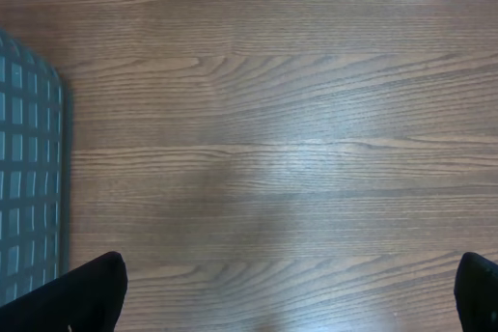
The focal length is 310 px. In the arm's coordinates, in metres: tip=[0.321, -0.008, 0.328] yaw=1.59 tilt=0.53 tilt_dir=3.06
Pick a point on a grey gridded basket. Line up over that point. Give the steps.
Grey gridded basket: at (23, 106)
Where the gripper would land: (267, 200)
Offset right in the picture ≈ -0.261 m
Offset up in the picture ≈ 0.102 m
Picture right, in the arm's axes = (cos(yaw), sin(yaw)) = (cos(1.59), sin(1.59)) = (-0.019, 1.000)
Picture up, in the arm's axes = (-sin(yaw), cos(yaw)) = (-1.000, -0.019)
Move = offset right × picture right + offset up × picture up = -0.261 × (-0.019, 1.000) + 0.102 × (-1.000, -0.019) = (-0.097, -0.263) m
Goal = tip + move = (0.321, -0.008) + (-0.097, -0.263) = (0.224, -0.271) m
Length of the move = √((-0.097)² + (-0.263)²) = 0.280 m
Lined up before moving (within 0.02 m)? 0.280 ≥ 0.02, so no
